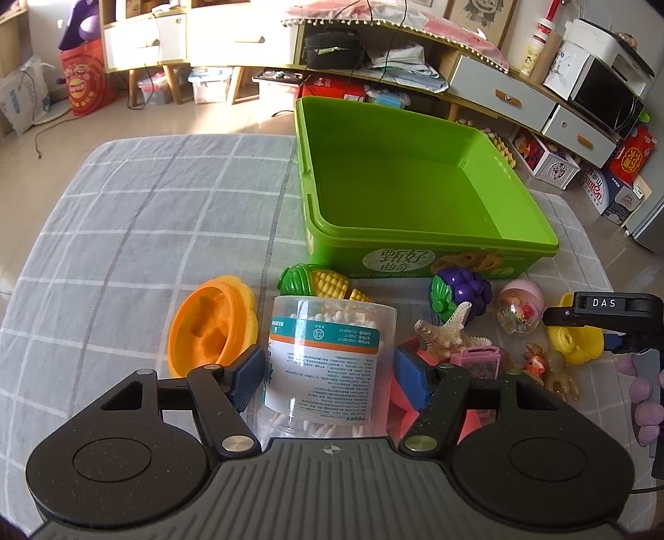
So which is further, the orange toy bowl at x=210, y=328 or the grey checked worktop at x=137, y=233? The grey checked worktop
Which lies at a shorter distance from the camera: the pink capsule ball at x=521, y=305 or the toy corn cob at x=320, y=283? The toy corn cob
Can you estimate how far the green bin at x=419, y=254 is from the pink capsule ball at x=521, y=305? 115 mm
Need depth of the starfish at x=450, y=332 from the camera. 219 mm
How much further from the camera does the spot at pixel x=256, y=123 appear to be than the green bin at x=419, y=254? 747 mm
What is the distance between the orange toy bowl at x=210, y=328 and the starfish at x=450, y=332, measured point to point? 176 mm
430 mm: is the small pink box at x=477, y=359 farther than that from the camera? No
